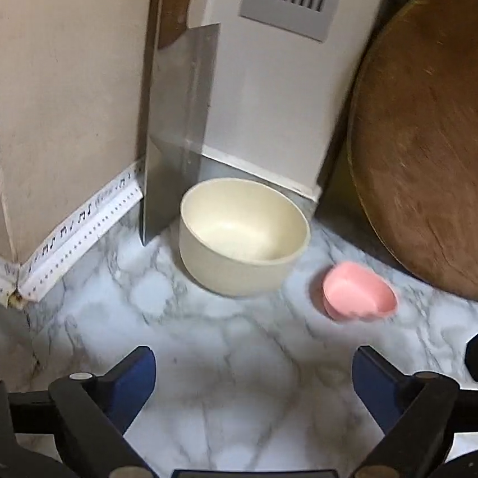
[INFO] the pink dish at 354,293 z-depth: 385 mm
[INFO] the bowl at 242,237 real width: 110 mm
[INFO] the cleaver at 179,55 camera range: 292 mm
